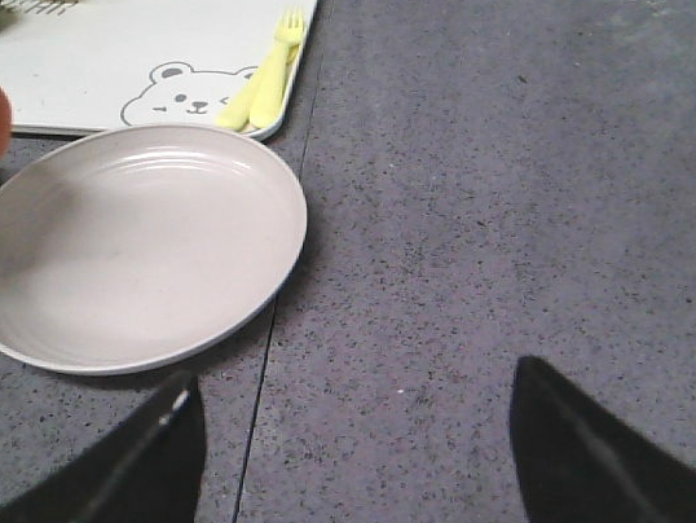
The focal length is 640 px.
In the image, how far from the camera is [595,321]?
35.8cm

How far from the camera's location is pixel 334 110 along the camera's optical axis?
0.499 metres

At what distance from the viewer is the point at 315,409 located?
1.060ft

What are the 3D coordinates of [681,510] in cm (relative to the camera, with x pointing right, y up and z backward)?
(3.5, -2.6, -6.9)

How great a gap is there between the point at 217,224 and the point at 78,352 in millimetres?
116

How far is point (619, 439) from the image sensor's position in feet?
0.279

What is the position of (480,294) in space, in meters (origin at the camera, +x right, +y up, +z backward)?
(0.077, -0.019, -0.371)

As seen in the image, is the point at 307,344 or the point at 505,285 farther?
the point at 505,285

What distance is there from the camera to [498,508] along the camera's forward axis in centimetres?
29.0

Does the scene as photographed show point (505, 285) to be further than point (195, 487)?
Yes

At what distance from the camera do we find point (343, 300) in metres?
0.370

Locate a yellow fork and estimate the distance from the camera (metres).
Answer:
(267, 71), 0.513 metres

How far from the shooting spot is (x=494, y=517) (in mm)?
288

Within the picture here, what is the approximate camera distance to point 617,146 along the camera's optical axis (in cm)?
46.2

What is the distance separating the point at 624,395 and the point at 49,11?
589mm

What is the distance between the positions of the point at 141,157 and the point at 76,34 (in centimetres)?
20.7

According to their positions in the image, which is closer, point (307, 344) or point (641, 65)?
point (307, 344)

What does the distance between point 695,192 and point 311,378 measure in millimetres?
289
